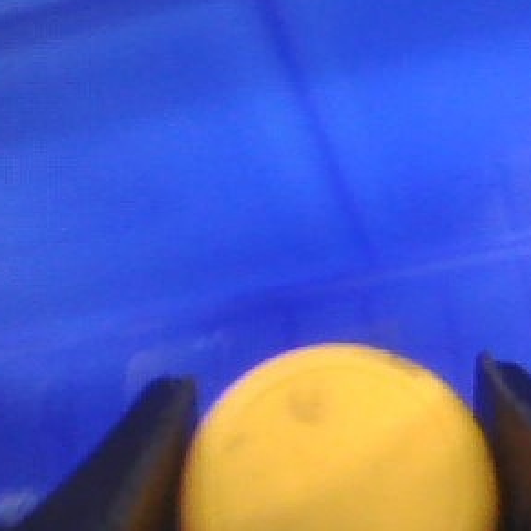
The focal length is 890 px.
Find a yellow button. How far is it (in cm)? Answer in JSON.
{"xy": [338, 504], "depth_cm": 9.5}
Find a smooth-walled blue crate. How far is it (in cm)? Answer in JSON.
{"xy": [139, 77], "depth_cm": 16.4}
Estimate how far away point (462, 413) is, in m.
0.103
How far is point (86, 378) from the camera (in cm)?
24.9
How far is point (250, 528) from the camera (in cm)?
9.4
